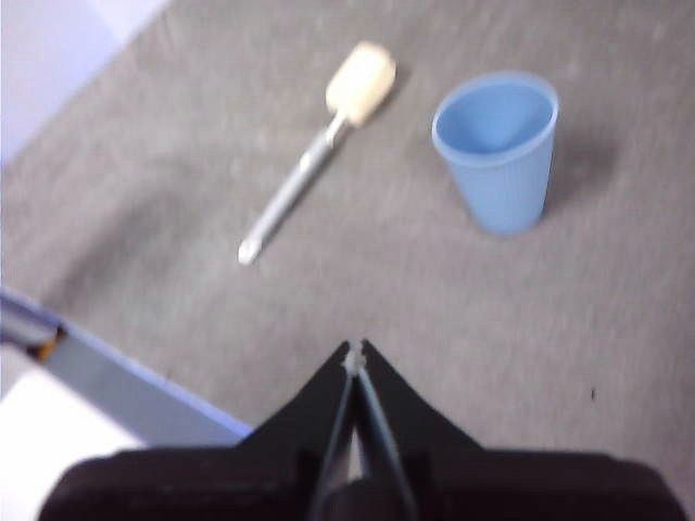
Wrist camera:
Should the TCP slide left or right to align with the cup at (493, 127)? Right
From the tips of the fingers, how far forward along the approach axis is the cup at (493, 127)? 27.0 cm
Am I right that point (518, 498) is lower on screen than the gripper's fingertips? Yes
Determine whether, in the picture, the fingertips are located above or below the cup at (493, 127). Below
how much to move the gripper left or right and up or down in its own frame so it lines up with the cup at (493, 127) 10.6 cm right; 3.1 cm up
